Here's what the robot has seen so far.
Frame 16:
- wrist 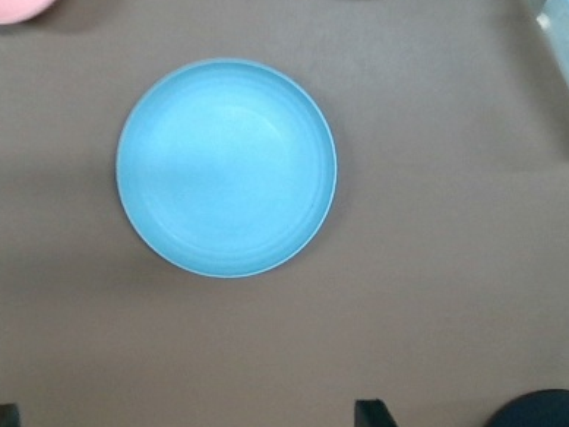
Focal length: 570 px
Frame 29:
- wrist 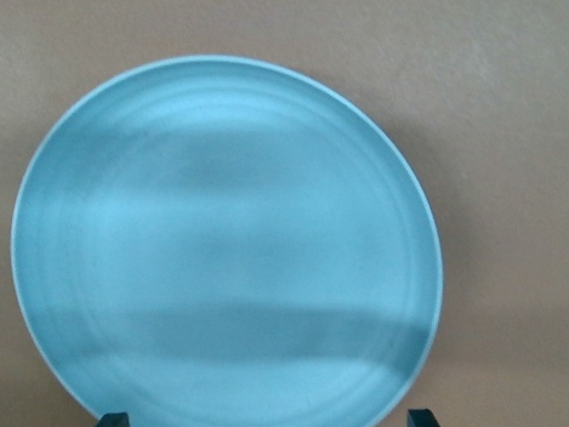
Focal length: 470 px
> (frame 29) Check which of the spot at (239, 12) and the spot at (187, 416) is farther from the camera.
spot at (187, 416)
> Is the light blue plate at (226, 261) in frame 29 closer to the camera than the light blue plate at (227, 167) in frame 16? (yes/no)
yes
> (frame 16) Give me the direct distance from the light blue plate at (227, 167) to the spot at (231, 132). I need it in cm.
3.3
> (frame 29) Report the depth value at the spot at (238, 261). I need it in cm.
23.5
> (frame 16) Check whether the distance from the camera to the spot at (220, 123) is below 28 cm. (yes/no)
no
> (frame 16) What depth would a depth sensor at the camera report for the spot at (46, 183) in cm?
52.1
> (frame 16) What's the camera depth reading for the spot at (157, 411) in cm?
57.4
